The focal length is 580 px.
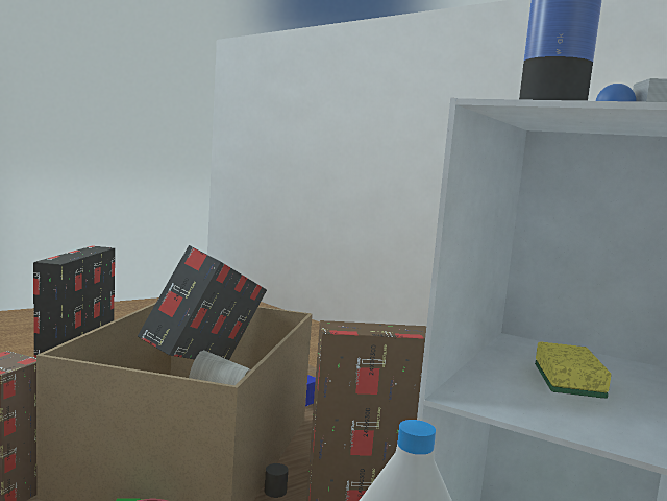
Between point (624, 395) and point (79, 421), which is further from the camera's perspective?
point (79, 421)

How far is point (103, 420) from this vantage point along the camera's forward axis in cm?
81.4

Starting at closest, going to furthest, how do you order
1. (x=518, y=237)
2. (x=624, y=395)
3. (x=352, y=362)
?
(x=624, y=395)
(x=352, y=362)
(x=518, y=237)

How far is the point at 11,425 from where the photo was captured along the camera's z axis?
31.84 inches

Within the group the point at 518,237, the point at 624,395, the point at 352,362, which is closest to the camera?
the point at 624,395

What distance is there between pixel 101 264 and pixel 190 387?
50.5 cm

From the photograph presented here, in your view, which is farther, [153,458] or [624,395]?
[153,458]

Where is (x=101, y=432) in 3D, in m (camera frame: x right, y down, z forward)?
(-0.324, 0.254, 0.817)

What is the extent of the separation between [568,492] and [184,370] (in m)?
0.761

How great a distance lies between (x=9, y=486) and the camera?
81.9 centimetres

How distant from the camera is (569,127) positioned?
27.32 inches

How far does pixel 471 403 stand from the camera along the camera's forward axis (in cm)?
57.9

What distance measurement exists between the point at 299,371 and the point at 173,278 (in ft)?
1.132

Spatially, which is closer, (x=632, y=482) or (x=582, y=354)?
(x=582, y=354)

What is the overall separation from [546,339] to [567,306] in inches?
2.18

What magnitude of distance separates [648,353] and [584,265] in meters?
0.134

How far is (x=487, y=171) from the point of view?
65.5 cm

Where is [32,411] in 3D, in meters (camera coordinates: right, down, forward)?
(-0.432, 0.231, 0.840)

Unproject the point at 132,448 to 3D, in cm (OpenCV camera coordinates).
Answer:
(-27.8, 27.4, 81.0)

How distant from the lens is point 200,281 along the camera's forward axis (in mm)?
854

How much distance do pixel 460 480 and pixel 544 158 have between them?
0.438m

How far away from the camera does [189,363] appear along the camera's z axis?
1217 mm

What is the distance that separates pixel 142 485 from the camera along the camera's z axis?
0.815 m
